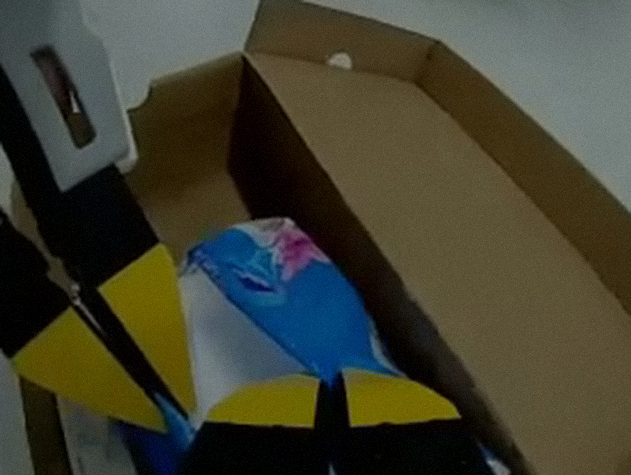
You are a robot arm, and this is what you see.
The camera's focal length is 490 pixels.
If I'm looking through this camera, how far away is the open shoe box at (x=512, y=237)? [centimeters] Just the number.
24.0

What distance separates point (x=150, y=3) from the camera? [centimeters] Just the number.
53.5

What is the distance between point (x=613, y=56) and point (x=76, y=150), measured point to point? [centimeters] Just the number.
49.6

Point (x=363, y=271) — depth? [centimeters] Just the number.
20.3

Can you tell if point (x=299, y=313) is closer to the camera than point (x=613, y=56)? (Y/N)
Y

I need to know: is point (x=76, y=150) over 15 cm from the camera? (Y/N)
N

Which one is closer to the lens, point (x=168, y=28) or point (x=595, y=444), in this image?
point (x=595, y=444)

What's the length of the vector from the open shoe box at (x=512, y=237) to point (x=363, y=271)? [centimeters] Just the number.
9.1

